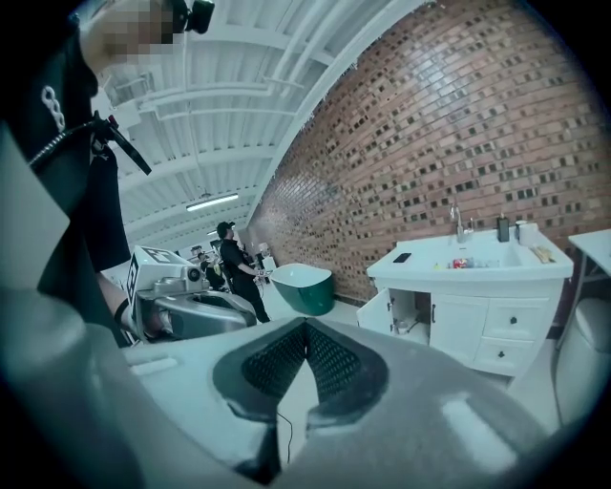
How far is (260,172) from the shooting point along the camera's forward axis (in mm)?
3117

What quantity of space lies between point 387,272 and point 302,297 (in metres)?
1.353

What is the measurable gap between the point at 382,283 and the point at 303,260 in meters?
1.940

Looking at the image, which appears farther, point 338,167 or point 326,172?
point 326,172

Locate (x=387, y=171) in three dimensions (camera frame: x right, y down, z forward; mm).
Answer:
(633, -596, 986)

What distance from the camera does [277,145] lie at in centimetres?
236.3

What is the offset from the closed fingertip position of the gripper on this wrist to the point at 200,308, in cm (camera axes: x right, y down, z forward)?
(-9.7, 0.6, 1.0)

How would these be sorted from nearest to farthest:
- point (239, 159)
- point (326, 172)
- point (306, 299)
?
point (326, 172)
point (306, 299)
point (239, 159)

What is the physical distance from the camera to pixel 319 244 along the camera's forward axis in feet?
6.905

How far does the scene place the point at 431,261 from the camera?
0.735 meters

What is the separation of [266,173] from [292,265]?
198.5 centimetres

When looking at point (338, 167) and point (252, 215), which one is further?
point (252, 215)

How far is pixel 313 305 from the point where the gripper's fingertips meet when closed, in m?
1.907

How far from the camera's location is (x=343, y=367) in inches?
2.41

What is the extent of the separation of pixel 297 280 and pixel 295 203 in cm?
120.4

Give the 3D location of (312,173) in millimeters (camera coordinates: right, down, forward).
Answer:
(75, -924, 1707)

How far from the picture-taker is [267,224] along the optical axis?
3753 millimetres

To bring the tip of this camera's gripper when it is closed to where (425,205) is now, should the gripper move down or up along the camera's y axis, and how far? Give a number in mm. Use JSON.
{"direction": "up", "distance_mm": 345}

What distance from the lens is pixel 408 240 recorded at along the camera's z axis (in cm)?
103.7

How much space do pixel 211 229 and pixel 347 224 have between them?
582.4 cm

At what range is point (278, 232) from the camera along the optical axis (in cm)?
329.1

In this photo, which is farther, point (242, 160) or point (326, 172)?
point (242, 160)

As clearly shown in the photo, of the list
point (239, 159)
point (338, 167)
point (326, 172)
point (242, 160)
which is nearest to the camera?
point (338, 167)

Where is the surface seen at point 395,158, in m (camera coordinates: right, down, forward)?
(0.667, -0.667, 0.890)

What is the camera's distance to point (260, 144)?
2188 mm

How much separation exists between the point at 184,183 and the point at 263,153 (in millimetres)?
1687

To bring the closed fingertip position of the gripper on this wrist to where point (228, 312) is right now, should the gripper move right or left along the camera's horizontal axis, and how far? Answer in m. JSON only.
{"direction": "left", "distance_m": 0.062}
